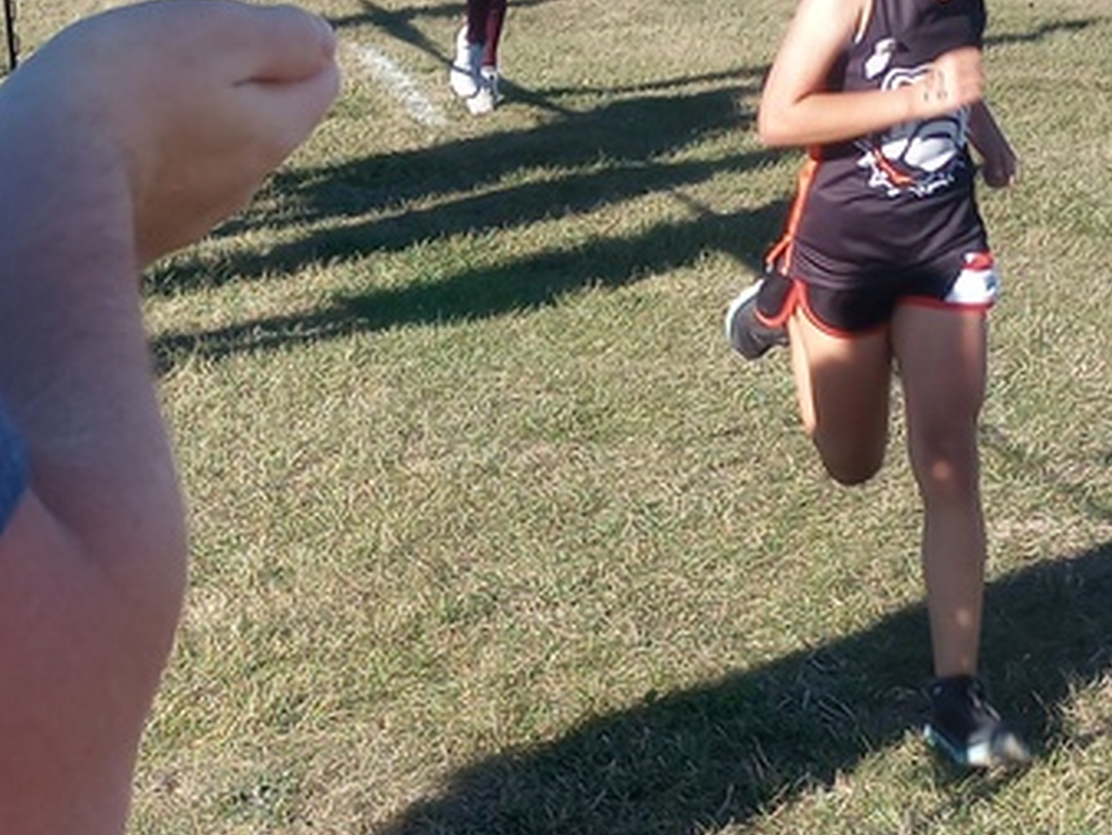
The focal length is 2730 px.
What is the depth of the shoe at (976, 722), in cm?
380.0
